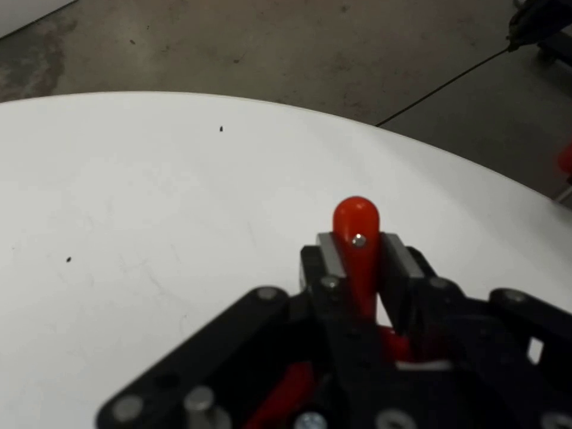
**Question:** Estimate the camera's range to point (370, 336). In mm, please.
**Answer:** 99mm

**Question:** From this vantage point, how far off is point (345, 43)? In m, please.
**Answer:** 1.318m

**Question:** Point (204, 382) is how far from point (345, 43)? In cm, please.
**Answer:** 135.8cm

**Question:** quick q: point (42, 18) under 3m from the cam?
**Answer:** yes

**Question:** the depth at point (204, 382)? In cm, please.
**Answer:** 9.0cm

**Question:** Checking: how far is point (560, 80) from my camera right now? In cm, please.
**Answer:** 126.4cm

